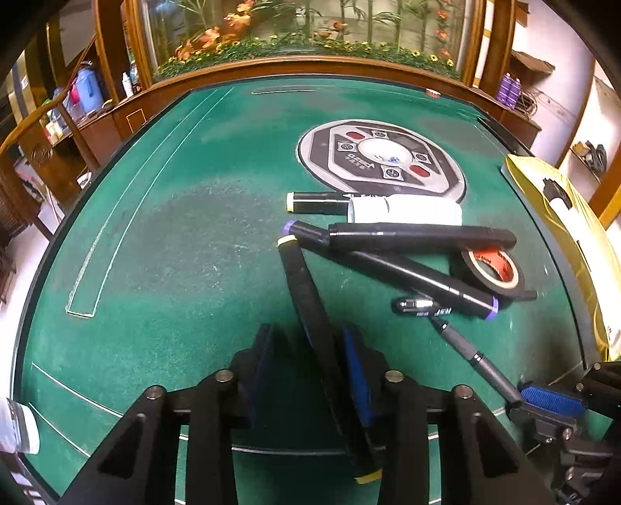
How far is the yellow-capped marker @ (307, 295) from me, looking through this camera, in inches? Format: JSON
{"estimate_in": 5.1}
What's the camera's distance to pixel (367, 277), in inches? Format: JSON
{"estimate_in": 5.8}
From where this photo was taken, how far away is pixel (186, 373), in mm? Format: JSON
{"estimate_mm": 115}
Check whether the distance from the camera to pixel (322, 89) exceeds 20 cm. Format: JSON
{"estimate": true}
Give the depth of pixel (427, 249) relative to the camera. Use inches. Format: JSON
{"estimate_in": 5.3}
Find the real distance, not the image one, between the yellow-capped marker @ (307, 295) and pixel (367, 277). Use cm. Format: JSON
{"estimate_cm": 4.3}
